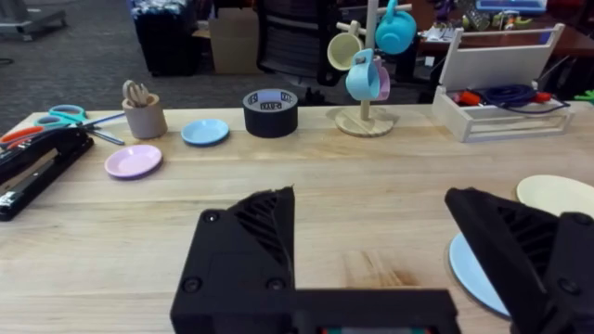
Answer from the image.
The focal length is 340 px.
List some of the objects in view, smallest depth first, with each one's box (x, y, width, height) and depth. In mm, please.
1. blue plate: [449, 233, 61, 84], 350 mm
2. cream plate: [516, 175, 78, 42], 436 mm
3. black stapler: [0, 128, 94, 93], 456 mm
4. blue mug: [375, 0, 42, 55], 487 mm
5. blue mug: [346, 48, 35, 52], 501 mm
6. pink plate: [104, 145, 58, 33], 514 mm
7. cream mug: [327, 20, 36, 51], 541 mm
8. black tape roll: [242, 89, 56, 49], 545 mm
9. wooden utensil cup: [123, 94, 45, 45], 557 mm
10. pink mug: [373, 57, 18, 43], 583 mm
11. blue plate: [181, 119, 48, 27], 584 mm
12. white wooden toolbox: [432, 24, 142, 118], 586 mm
13. teal scissors: [34, 105, 54, 24], 622 mm

